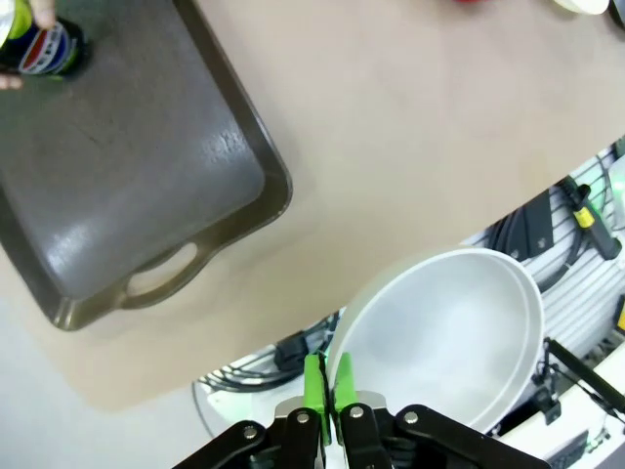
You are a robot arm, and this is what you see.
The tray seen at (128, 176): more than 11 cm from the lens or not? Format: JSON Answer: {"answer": true}
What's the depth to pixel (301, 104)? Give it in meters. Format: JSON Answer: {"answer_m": 0.29}
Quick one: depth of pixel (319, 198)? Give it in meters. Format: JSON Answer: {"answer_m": 0.32}
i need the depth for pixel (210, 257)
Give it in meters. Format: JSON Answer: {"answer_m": 0.31}
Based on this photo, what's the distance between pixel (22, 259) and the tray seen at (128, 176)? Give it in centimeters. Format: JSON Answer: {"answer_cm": 15}
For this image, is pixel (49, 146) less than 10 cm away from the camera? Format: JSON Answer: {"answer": false}
